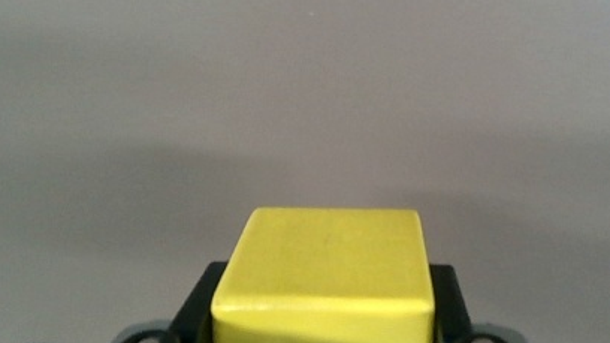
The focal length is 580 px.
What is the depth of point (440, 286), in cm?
14.0
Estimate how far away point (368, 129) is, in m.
0.286
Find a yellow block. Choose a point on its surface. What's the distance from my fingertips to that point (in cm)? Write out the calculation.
Where the fingertips would meet: pixel (334, 297), depth: about 16.4 cm
Yellow block: pixel (325, 307), depth: about 13.3 cm
Ahead = object depth - fingertip depth = 13.3 - 16.4 = -3.1 cm
Right of the fingertips: about 0.0 cm
Down from the fingertips: about -0.9 cm
Straight-line distance = sqrt(ahead^2 + right^2 + down^2) = sqrt((-3.1)^2 + 0.0^2 + (-0.9)^2) = 3.2 cm
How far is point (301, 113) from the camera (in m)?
0.285
